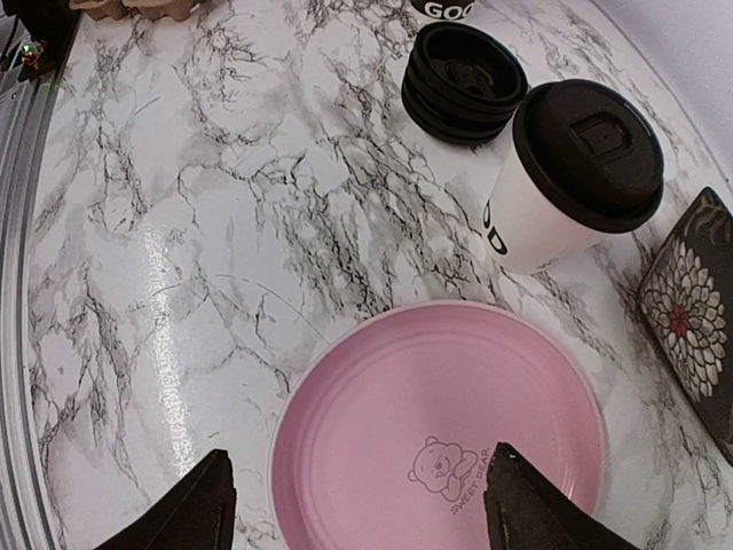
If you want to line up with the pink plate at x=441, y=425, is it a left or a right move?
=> Easy: right.
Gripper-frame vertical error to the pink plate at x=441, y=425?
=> You'd move 0.091 m down.
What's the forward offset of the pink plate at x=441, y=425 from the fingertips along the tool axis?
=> About 0.097 m.
